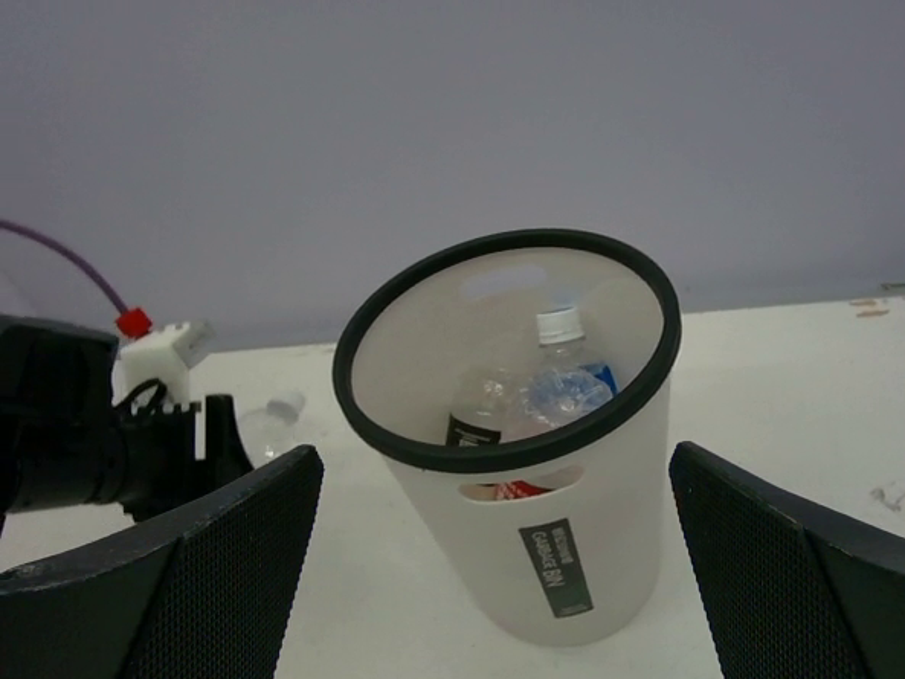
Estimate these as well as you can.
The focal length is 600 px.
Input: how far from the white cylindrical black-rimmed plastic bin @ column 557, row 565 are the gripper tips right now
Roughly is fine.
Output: Approximately 0.22 metres.
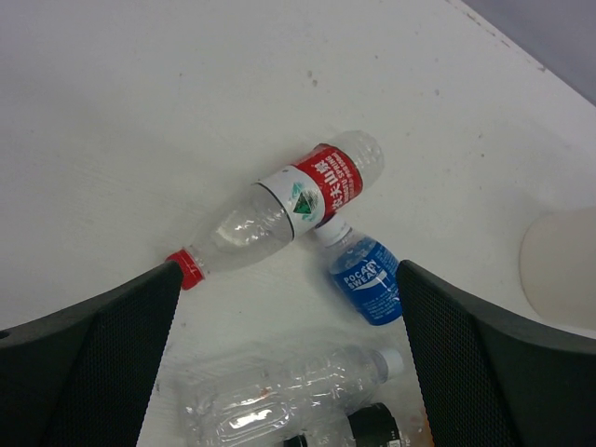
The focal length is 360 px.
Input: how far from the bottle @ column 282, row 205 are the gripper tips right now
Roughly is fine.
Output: Approximately 0.16 metres.
